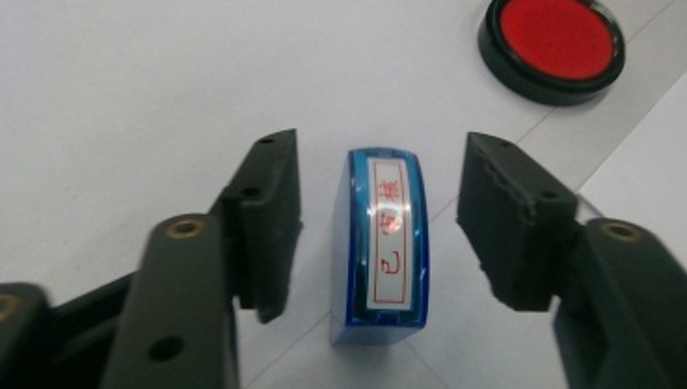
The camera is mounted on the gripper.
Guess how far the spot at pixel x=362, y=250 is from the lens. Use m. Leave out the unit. 0.094
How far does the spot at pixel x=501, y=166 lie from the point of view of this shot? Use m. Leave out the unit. 0.089
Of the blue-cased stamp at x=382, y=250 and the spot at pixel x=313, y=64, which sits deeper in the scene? spot at pixel x=313, y=64
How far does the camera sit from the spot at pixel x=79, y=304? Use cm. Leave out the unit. 7.2
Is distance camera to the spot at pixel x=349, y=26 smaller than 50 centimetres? yes
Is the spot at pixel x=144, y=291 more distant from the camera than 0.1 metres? no
